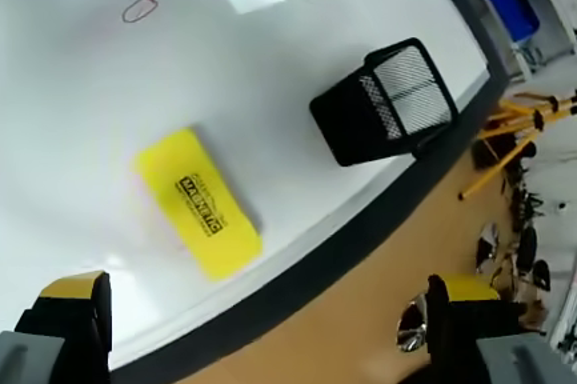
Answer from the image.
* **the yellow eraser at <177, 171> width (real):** 4.8 cm
